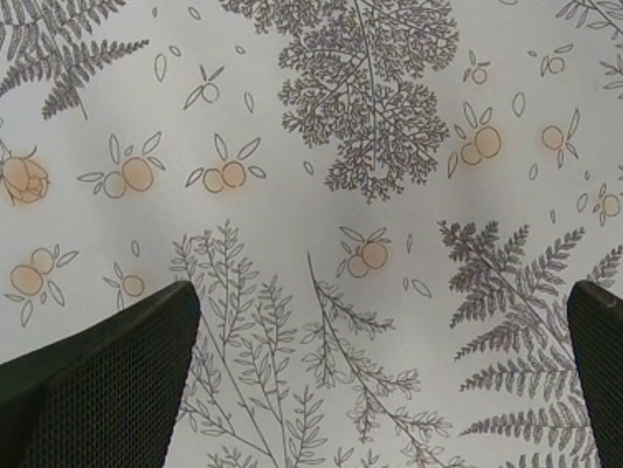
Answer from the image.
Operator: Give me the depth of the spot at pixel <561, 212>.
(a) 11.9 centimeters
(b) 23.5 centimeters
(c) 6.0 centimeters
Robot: b
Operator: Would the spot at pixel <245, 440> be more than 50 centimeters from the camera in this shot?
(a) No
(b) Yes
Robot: a
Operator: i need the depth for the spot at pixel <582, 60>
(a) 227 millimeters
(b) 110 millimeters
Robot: a
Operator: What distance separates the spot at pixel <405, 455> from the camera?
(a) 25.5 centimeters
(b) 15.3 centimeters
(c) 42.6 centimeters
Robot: a
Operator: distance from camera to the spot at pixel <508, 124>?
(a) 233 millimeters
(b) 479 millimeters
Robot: a
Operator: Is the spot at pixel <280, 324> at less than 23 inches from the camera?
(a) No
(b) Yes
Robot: b
